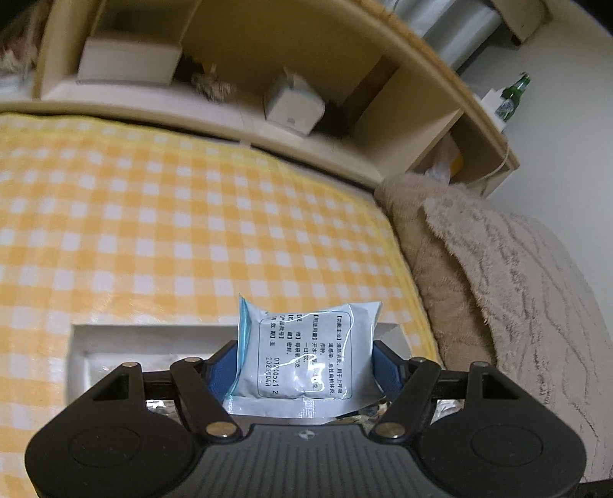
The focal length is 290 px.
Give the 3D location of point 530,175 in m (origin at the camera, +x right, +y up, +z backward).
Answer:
(0.647, 0.297, -0.590)

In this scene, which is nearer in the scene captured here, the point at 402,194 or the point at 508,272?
the point at 508,272

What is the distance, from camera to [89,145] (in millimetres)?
245

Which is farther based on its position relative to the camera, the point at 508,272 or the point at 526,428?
the point at 508,272

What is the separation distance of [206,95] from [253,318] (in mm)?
462

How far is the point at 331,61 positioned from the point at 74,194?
0.60 metres

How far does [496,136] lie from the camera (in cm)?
50.8

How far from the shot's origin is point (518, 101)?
0.56 meters

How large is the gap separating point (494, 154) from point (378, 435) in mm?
896

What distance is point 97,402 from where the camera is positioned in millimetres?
60

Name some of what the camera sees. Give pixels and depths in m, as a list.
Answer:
- yellow checked cloth [153,214]: 0.264 m
- pale blue sachet [302,352]: 0.126 m
- wooden shelf [306,46]: 0.477 m
- green bottle [515,95]: 0.548 m
- beige fleece blanket [498,276]: 0.370 m
- white box [153,337]: 0.181 m

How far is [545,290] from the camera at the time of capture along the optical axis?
1.130ft

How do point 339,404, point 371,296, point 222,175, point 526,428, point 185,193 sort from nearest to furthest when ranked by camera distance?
point 526,428, point 339,404, point 185,193, point 222,175, point 371,296

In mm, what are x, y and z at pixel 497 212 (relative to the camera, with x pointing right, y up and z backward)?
(349, 121, -425)

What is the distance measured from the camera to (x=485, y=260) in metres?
0.38

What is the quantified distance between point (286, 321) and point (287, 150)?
407mm

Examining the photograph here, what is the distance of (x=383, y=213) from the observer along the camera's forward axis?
0.54 metres

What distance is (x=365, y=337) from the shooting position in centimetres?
13.1
